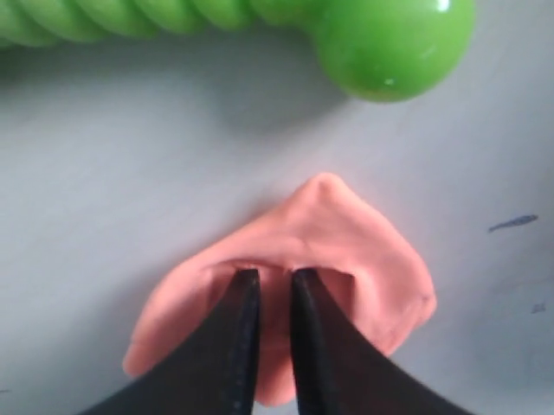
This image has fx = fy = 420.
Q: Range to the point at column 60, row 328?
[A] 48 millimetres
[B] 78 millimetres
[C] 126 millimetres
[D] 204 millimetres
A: [C]
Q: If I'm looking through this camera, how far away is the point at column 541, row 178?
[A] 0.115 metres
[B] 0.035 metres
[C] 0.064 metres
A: [A]
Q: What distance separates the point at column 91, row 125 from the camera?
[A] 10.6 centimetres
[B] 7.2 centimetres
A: [A]
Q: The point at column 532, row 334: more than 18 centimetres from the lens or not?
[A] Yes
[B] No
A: [B]
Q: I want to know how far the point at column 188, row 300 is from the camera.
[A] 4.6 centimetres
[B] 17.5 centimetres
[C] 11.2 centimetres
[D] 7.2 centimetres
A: [C]
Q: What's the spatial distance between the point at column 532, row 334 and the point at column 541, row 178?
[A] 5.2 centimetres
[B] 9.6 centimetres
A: [A]
